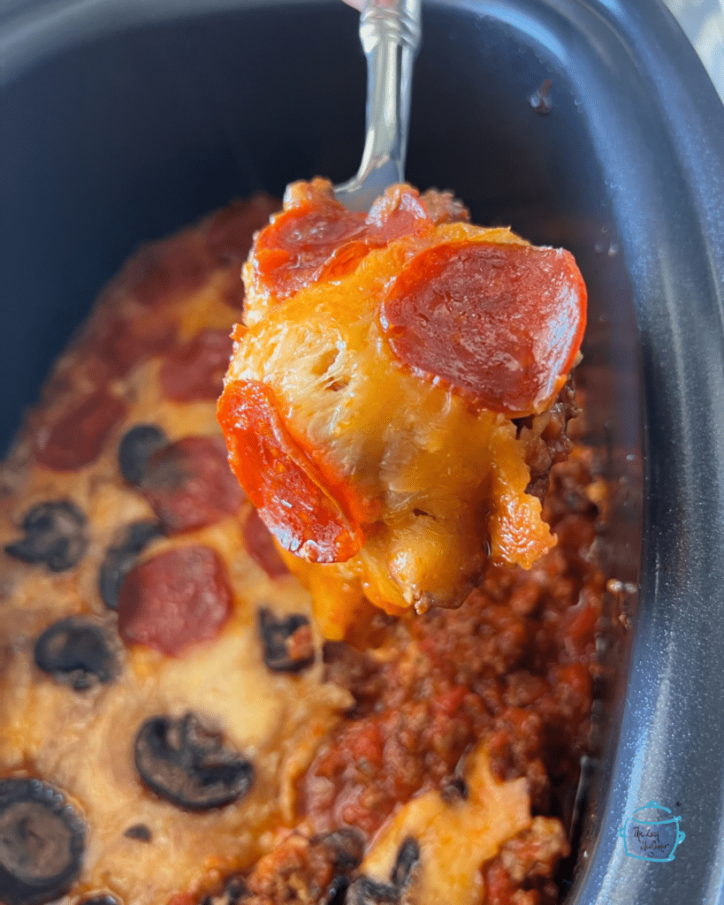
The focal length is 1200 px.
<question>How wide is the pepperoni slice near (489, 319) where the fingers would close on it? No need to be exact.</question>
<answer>Roughly 29mm</answer>
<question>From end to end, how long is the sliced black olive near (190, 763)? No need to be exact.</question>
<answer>Roughly 22mm</answer>
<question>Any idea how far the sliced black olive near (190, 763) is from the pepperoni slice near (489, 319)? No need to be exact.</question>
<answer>Roughly 99mm</answer>
